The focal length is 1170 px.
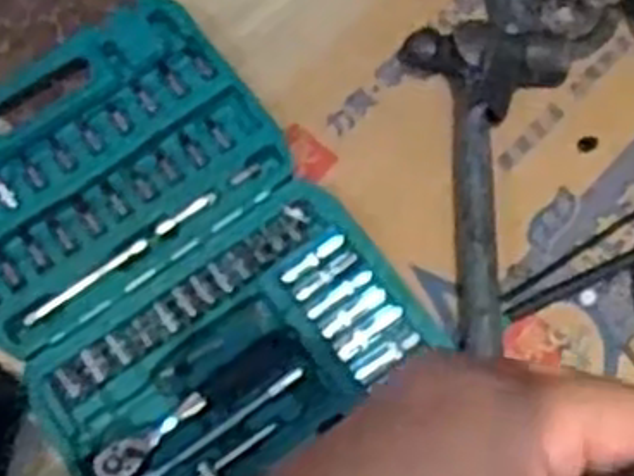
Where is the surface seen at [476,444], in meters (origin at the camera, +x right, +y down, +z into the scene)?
(0.035, 0.045, 0.257)

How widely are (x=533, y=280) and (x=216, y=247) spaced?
8.95 inches

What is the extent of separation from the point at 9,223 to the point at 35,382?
0.128 m

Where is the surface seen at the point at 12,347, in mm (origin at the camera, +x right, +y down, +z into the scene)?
(-212, 77, 832)

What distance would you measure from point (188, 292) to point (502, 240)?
228 mm

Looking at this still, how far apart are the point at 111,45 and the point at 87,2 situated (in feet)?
0.273

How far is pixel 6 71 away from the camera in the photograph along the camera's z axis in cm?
95.1

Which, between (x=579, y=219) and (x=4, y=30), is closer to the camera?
(x=579, y=219)

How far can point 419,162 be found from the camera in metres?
0.892

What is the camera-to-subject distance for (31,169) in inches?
35.02

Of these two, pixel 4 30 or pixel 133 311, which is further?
pixel 4 30

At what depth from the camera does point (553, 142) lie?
2.908 feet

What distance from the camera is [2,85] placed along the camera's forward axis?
942 millimetres

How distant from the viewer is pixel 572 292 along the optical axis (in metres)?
0.830

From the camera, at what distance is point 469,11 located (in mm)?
929

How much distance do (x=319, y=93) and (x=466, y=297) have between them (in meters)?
0.199

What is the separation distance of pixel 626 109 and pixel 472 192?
16.1cm

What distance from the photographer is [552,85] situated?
884 mm

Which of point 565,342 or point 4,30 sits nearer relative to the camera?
point 565,342

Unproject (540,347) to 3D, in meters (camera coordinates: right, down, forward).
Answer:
(0.156, 0.076, 0.813)

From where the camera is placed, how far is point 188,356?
0.818 m
